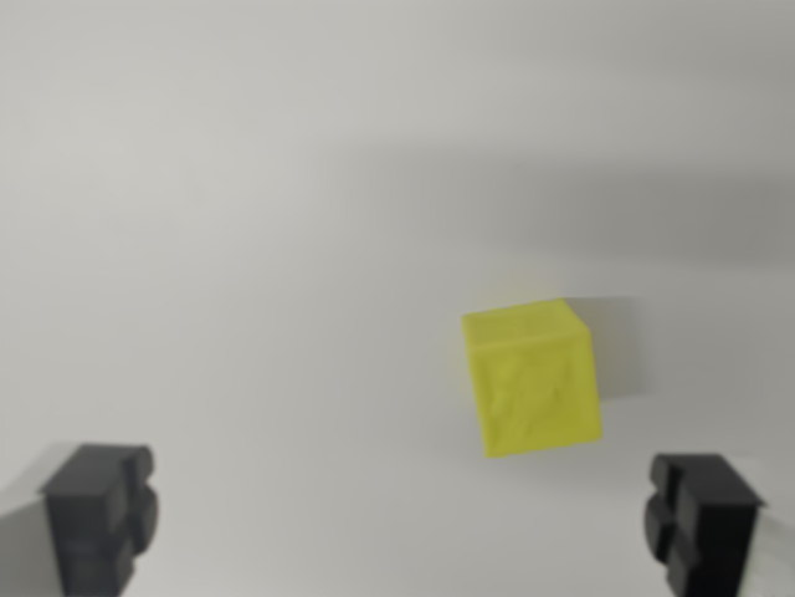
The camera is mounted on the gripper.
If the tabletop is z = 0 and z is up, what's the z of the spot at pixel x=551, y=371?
Approx. 4.8 cm
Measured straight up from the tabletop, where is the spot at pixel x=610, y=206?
Approx. 0.0 cm
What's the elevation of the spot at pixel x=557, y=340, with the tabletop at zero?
Approx. 4.8 cm
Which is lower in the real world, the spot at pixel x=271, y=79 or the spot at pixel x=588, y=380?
The spot at pixel x=271, y=79
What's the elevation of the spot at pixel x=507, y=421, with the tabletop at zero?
Approx. 5.0 cm
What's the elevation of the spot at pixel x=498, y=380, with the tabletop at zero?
Approx. 5.0 cm
